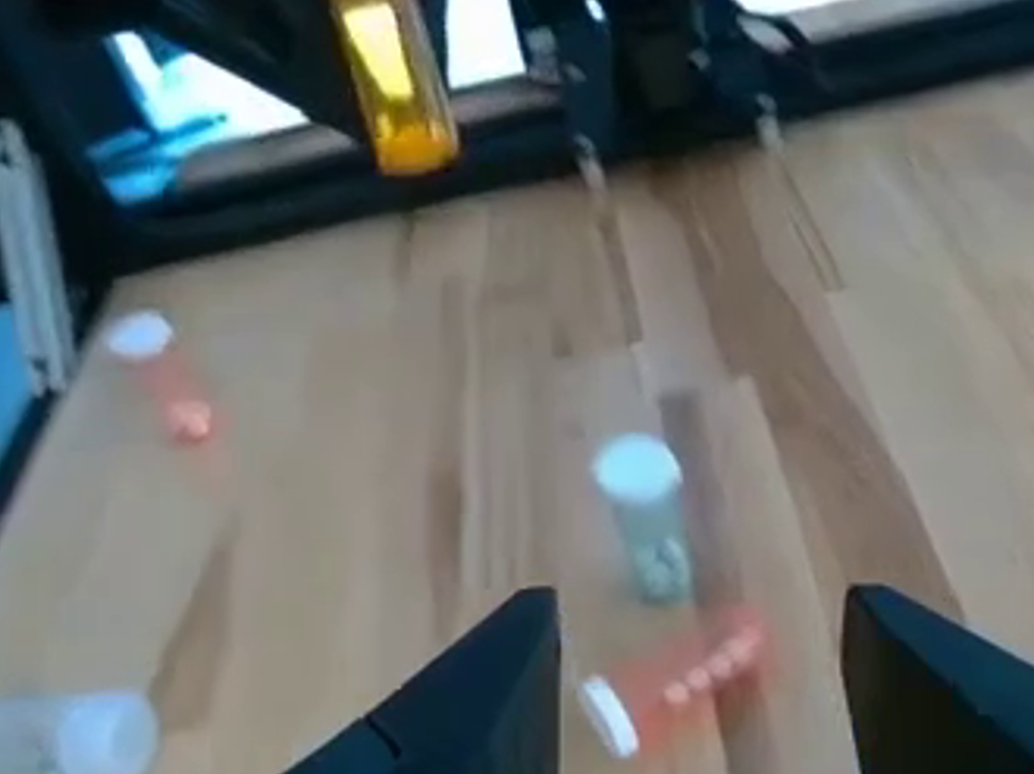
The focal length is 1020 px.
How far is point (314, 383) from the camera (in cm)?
51.4
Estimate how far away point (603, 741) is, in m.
0.332
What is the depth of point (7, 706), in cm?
34.8
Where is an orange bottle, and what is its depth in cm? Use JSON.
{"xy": [383, 42], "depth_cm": 27.2}
